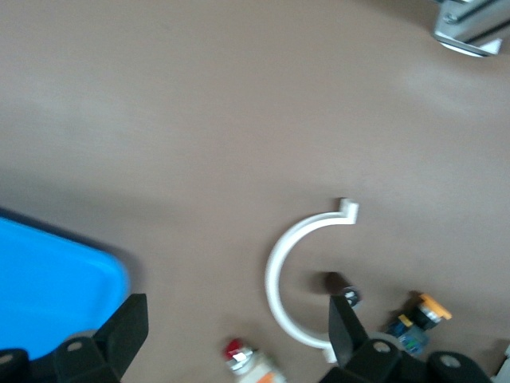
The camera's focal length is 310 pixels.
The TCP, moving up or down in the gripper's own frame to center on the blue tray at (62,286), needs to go 6 centimetres down.
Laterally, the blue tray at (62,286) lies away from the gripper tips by 21 centimetres to the left.
